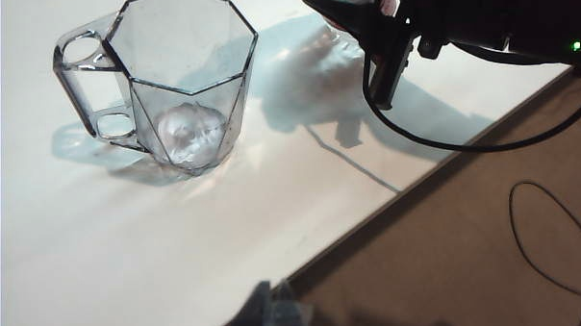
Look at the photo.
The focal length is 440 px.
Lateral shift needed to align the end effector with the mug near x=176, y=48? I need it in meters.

left by 0.082 m

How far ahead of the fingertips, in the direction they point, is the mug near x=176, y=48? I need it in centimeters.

20.4 cm

